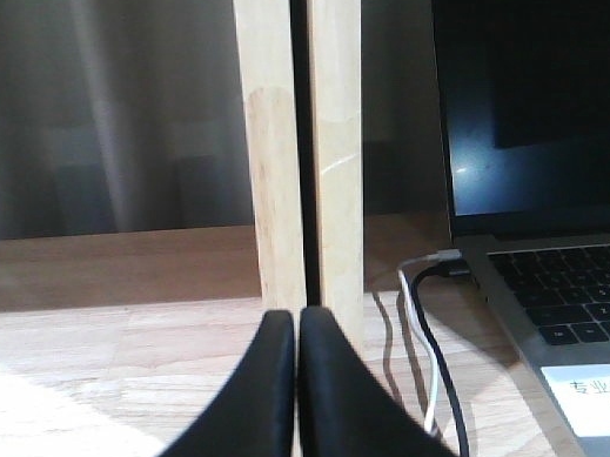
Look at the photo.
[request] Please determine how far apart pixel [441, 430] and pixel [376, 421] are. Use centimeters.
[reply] Looks like 27.2 centimeters.
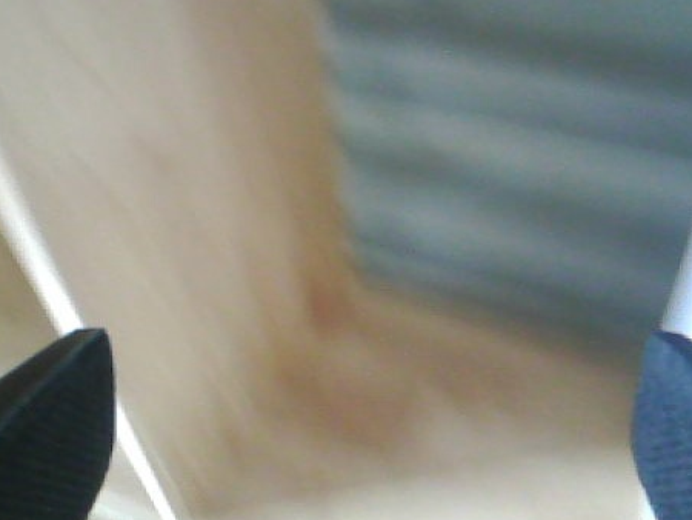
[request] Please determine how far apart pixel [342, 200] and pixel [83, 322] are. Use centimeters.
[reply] Looks like 33.8 centimeters.
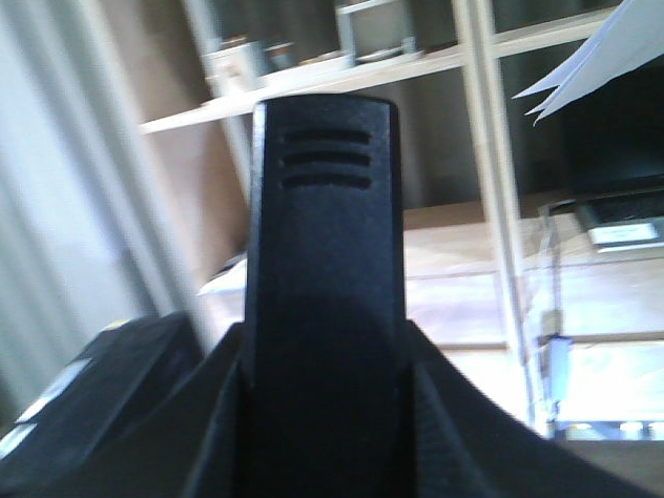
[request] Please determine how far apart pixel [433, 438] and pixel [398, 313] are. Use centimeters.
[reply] Looks like 2.2 centimeters.
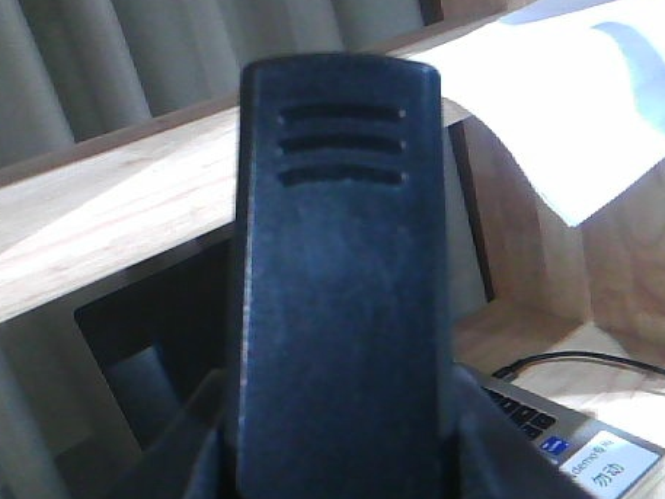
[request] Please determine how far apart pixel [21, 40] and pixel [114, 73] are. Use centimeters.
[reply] Looks like 7.9 centimeters.
